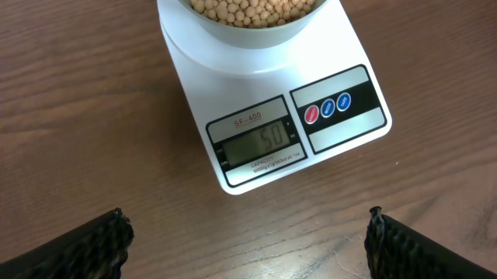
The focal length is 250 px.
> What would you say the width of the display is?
Approx. 0.021m.
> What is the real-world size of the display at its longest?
Approx. 0.051m.
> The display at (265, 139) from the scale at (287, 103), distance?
Approx. 0.035m.
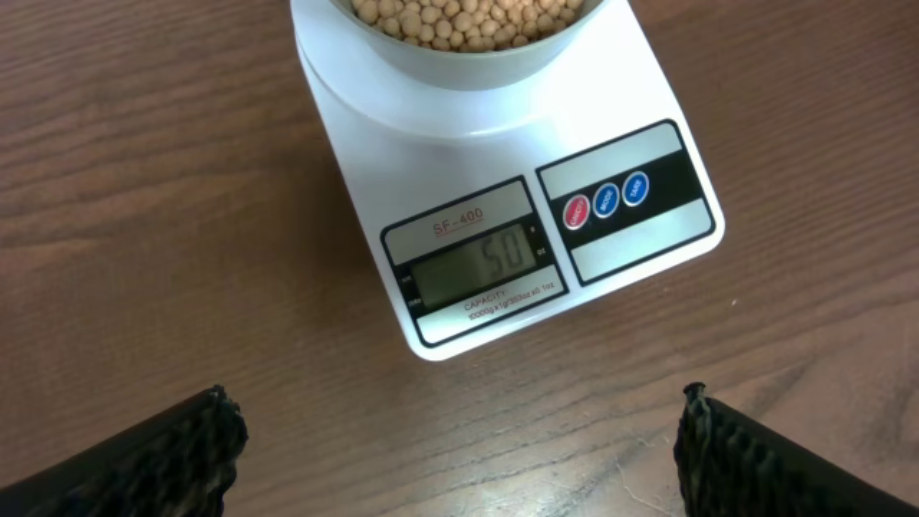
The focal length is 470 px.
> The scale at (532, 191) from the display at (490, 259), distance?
Approx. 0.035m.
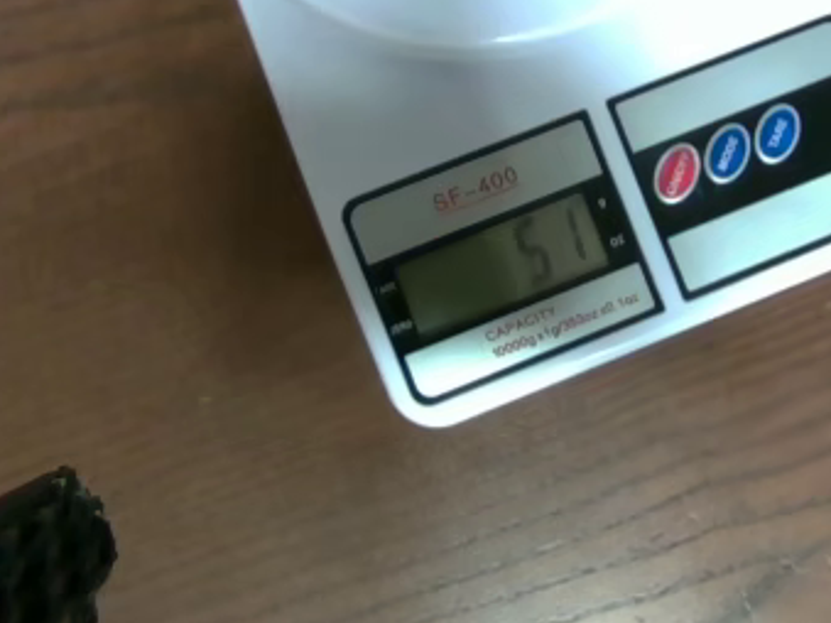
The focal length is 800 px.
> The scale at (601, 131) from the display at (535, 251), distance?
Approx. 0.036m.
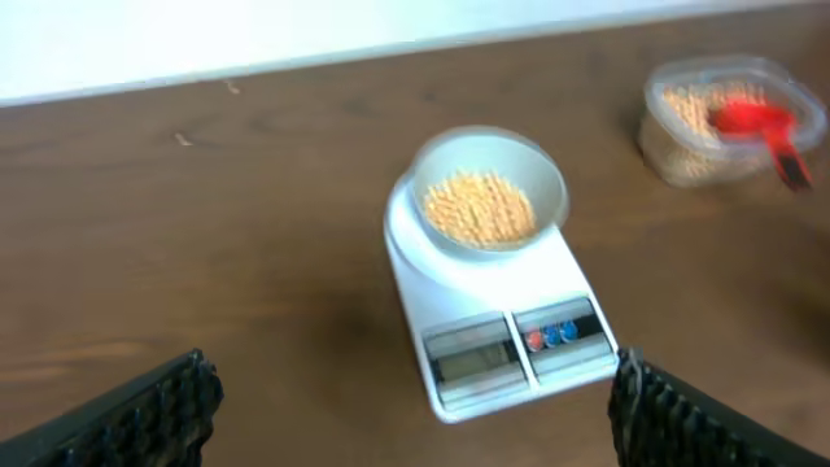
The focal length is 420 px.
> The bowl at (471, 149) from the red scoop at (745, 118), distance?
Approx. 0.287m.
